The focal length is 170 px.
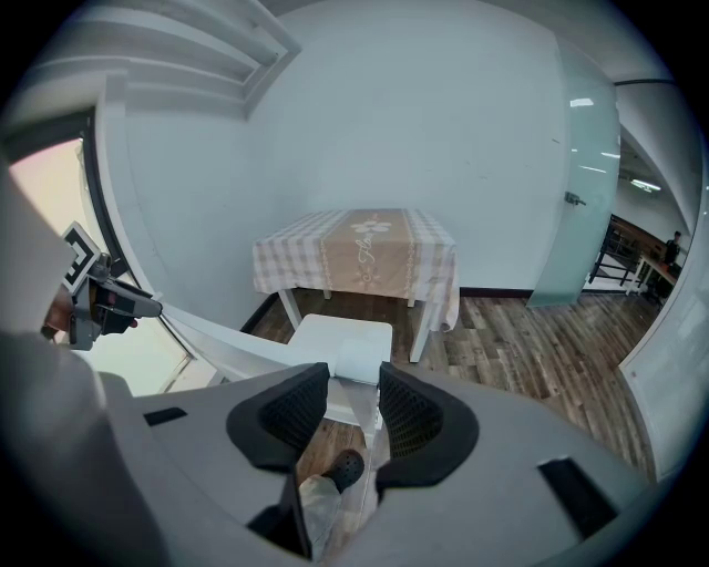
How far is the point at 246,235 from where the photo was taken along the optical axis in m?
1.089

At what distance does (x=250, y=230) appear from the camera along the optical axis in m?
1.124

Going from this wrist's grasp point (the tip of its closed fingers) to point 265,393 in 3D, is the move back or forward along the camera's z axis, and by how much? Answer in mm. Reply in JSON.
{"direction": "back", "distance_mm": 45}

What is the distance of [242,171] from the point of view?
943mm

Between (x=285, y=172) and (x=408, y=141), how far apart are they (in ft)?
2.865

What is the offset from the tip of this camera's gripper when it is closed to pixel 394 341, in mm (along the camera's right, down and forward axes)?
(276, 353, 939)

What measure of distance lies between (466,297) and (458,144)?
3.909 ft

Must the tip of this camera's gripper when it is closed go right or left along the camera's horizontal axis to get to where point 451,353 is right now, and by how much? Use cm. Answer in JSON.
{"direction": "right", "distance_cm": 61.6}

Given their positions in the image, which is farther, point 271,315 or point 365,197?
point 271,315

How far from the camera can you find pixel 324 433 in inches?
24.39

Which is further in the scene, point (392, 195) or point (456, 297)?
point (392, 195)

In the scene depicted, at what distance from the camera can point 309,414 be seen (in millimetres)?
81

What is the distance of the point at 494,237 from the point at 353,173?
1.117 m

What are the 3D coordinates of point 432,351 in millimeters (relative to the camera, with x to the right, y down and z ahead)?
(494, 450, 947)

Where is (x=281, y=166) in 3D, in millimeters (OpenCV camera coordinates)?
(-529, -834, 1037)

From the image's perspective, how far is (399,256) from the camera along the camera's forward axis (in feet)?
1.790

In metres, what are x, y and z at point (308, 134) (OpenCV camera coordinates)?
(-0.305, -0.980, 0.895)

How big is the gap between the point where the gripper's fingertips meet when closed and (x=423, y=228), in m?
0.644

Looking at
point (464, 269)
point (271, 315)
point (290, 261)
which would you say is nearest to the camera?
point (290, 261)

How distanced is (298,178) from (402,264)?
1.024 m

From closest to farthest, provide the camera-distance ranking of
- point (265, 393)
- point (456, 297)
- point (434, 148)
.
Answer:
point (265, 393) < point (456, 297) < point (434, 148)

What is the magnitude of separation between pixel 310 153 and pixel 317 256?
0.866 m

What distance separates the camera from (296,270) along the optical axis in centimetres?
68.6

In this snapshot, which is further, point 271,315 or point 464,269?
point 271,315

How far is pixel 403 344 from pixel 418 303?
42.4 centimetres

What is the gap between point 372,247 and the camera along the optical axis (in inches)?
21.72

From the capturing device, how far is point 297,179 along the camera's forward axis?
107.8cm
